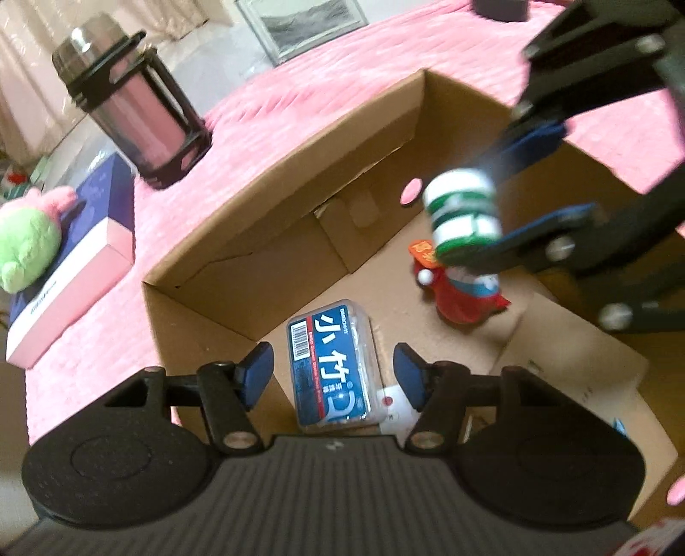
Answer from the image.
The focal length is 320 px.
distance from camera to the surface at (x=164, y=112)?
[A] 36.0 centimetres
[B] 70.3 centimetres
A
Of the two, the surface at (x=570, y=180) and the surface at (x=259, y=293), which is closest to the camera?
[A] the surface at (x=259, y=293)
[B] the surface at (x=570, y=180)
B
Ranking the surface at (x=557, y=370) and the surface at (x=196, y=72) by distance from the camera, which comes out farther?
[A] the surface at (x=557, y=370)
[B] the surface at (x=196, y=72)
B
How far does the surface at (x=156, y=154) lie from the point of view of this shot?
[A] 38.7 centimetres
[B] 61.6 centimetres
A
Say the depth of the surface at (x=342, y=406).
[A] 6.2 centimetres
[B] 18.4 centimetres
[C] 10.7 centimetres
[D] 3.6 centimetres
B
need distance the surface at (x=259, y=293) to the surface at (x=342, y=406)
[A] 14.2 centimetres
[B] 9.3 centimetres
B
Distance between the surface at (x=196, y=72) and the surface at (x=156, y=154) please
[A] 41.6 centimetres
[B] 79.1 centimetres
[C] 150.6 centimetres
A
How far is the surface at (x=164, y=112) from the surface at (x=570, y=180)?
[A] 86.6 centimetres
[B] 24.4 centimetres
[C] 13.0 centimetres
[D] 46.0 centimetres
D
